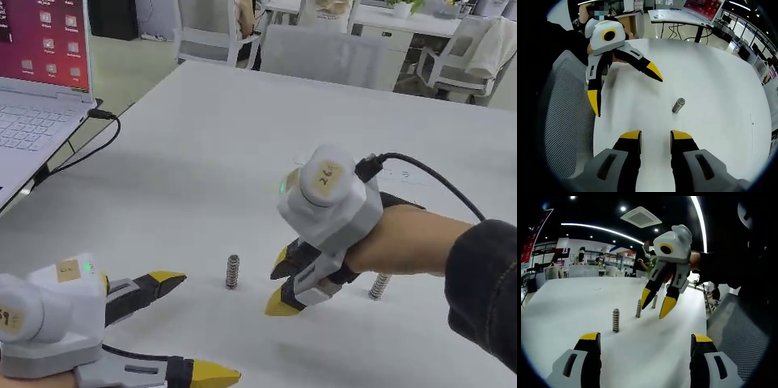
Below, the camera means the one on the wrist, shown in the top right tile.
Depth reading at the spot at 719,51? 14.6 inches
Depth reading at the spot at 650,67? 6.8 inches
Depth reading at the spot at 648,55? 11.8 inches
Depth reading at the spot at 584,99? 7.5 inches
